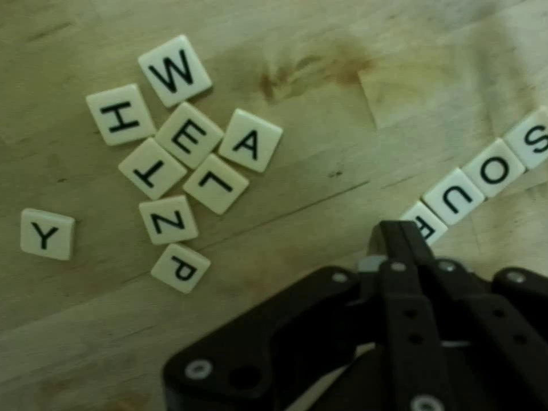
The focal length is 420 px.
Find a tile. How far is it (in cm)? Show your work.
Position in the image: (176, 73)
Opposite edges: (152, 84), (198, 58)
Size in pixels = √((198 − 152)² + (84 − 58)²) = 53 px
Real size ≈ 1.9 cm
Distance = focal length × real size / size in pixels = 420 × 1.9 / 53 = 15.1 cm
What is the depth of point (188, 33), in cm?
14.3
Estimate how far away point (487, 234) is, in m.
0.18
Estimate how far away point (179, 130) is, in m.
0.15
